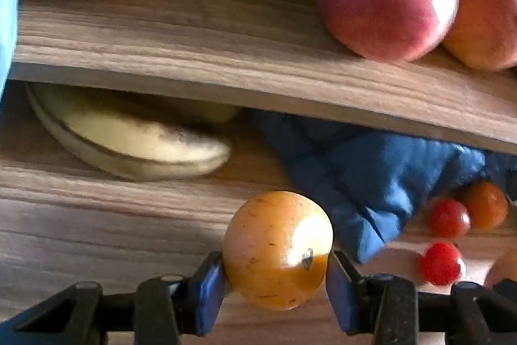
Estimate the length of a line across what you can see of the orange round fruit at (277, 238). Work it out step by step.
True size ≈ 4.3 cm
Opposite edges: (262, 307), (288, 191)
Apparent size = √((288 − 262)² + (307 − 191)²) = 119 px
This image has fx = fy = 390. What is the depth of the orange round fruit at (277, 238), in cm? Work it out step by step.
Distance = focal length × true size ÷ apparent size = 390 × 4.3 ÷ 119 = 14.1 cm
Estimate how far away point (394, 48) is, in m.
0.145
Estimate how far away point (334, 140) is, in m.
0.185
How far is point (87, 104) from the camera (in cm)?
15.7
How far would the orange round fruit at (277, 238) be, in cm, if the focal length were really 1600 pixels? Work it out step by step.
Distance = focal length × true size ÷ apparent size = 1600 × 4.3 ÷ 119 = 57.8 cm
